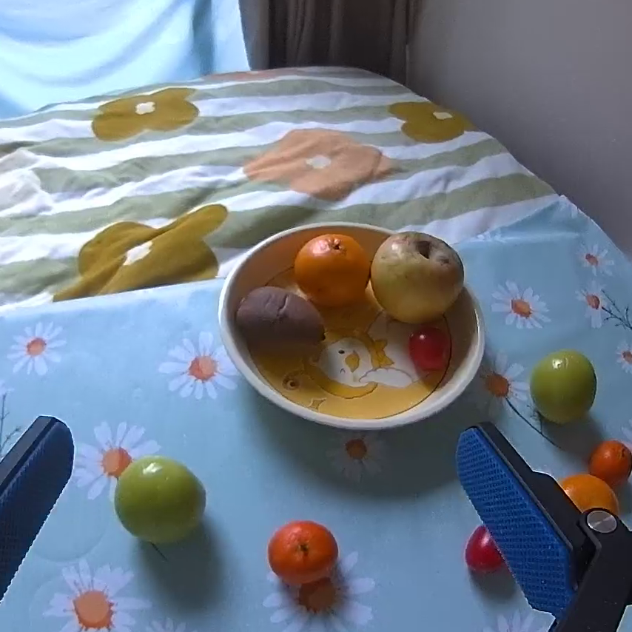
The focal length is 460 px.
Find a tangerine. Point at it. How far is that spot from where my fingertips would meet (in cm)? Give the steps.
Where the fingertips would meet: pixel (266, 409), depth ~ 13.1 cm
Tangerine: pixel (334, 264), depth ~ 33.6 cm
Forward = object depth - fingertip depth = 33.6 - 13.1 = 20.5 cm
Right of the fingertips ~ 5.0 cm
Down from the fingertips ~ -5.4 cm
Straight-line distance = sqrt(forward**2 + right**2 + down**2) = sqrt(20.5**2 + 5.0**2 + (-5.4)**2) = 21.8 cm
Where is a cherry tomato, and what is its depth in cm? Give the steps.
Pixel: (428, 344)
Edges: (429, 326), (429, 372)
Size in the image = 372 - 326 = 46 px
Real size ~ 3.3 cm
Depth = focal length * real size / size in the image = 460 * 3.3 / 46 = 33.0 cm
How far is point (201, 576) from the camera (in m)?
0.225
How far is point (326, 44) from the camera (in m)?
1.355
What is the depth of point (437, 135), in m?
0.950
